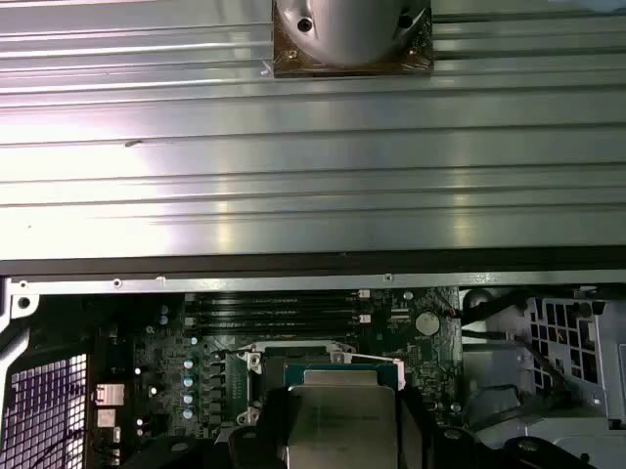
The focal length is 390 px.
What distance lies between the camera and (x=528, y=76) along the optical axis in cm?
38.6

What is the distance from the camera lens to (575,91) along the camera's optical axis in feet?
1.258

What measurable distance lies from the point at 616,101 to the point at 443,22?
0.619 feet

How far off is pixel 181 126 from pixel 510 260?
336 mm

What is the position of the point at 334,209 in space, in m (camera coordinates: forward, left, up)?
(0.385, -0.022, 0.030)

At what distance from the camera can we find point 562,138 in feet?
1.249

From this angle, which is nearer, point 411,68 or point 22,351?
point 22,351

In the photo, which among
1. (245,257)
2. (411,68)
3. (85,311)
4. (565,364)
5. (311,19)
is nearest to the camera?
(245,257)

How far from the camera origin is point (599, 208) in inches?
14.71

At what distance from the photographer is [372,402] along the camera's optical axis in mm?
148

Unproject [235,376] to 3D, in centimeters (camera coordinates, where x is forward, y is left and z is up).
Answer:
(33.4, 6.6, -11.8)

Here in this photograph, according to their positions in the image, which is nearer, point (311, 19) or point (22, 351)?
point (22, 351)

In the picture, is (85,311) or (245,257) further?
(85,311)

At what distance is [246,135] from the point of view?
395 mm

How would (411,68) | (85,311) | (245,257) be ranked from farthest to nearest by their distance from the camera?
(411,68) > (85,311) > (245,257)

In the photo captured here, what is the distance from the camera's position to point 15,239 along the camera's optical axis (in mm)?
398

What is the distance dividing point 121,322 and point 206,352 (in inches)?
3.09

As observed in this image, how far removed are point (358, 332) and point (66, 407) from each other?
23.0 cm

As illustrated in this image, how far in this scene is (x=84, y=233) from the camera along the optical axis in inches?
15.50

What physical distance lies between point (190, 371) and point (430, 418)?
0.261m

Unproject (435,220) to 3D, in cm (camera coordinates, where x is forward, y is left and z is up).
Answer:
(38.0, -12.2, 2.0)

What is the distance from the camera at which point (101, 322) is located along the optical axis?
28.6 cm

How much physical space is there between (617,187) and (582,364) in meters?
0.206
